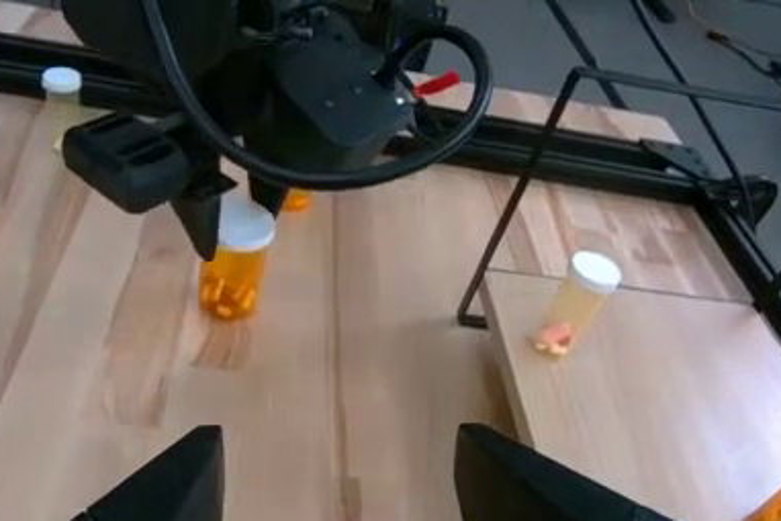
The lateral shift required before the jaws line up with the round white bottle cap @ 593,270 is 14.5cm right.
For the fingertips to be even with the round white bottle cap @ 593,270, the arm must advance 24.1cm.
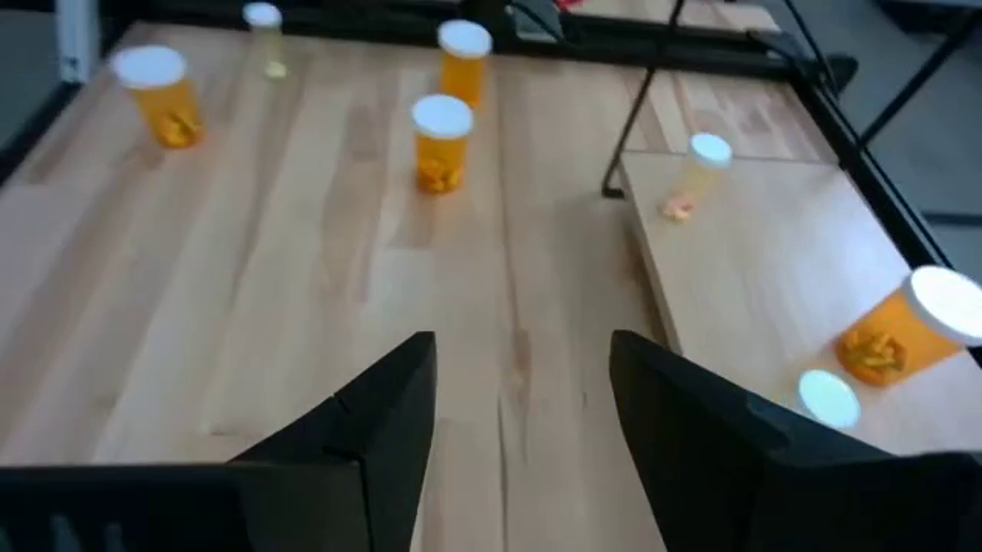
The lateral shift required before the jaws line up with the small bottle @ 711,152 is 12.8cm right.
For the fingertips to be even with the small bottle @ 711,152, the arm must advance 22.2cm.
